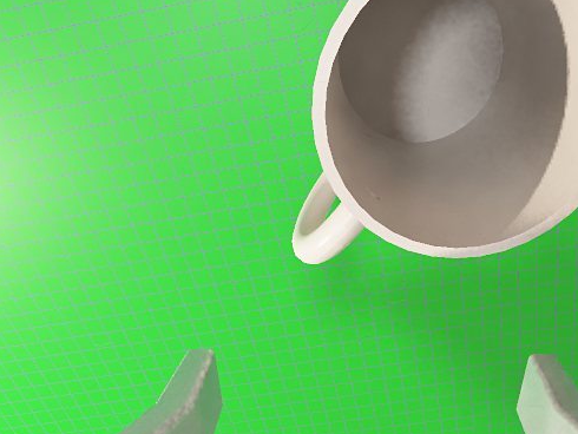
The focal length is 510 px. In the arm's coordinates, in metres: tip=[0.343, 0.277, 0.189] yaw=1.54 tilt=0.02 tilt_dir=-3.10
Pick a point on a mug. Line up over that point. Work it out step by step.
Mug: pixel (465, 116)
Spot straight below the gripper: (363, 202)
Offset right in the image: about 0.043 m
Offset up in the image: about 0.042 m
Image right, in the arm's axes = (cos(yaw), sin(yaw)) = (cos(1.54), sin(1.54)) = (0.031, 1.000)
Image up, in the arm's axes = (-sin(yaw), cos(yaw)) = (-1.000, 0.031)
Move = offset right * image right + offset up * image up = 0.043 * (0.031, 1.000) + 0.042 * (-1.000, 0.031) = (-0.041, 0.044) m
Goal = tip + move = (0.343, 0.277) + (-0.041, 0.044) = (0.302, 0.321) m
Length of the move = sqrt((-0.041)^2 + 0.044^2) = 0.060 m
Lined up before moving (within 0.02 m)? 0.060 >= 0.02, so no
